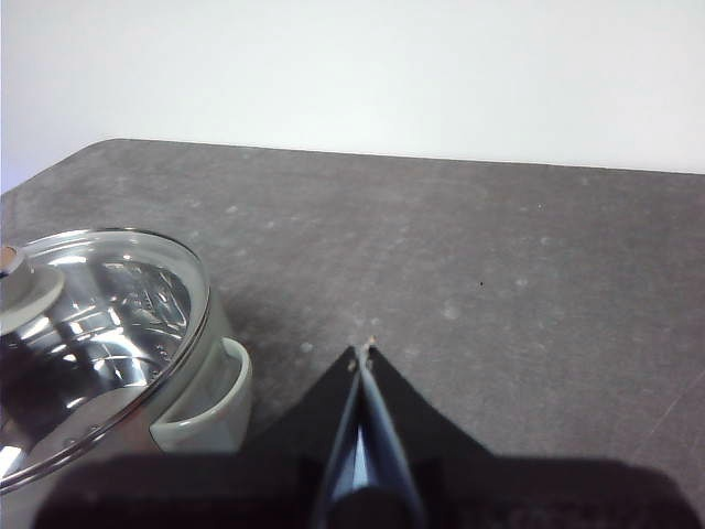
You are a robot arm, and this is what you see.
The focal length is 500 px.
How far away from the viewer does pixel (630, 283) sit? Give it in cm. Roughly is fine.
About 50 centimetres.

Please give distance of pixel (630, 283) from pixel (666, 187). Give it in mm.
approx 214 millimetres

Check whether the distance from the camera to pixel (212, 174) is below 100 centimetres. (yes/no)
yes

